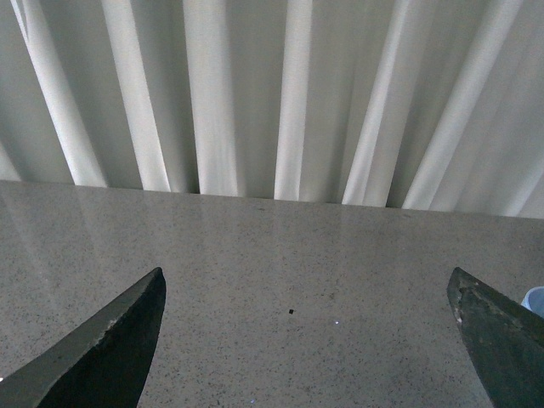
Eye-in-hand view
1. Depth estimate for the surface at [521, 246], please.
56.6 cm
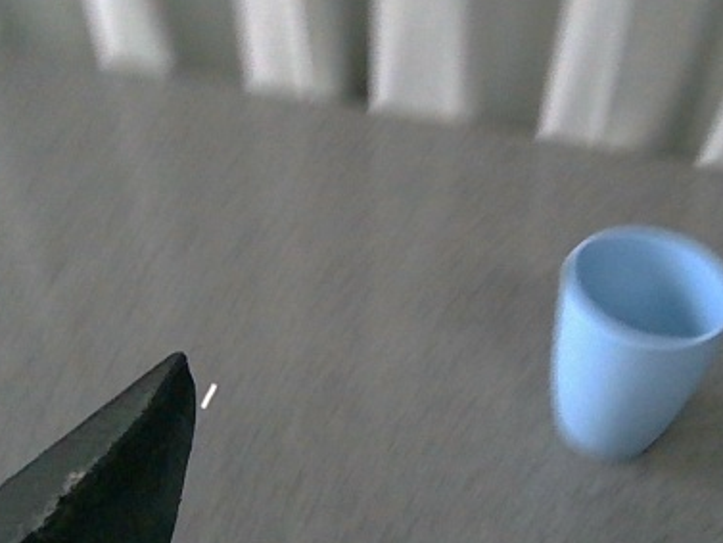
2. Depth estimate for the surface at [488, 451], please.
39.9 cm
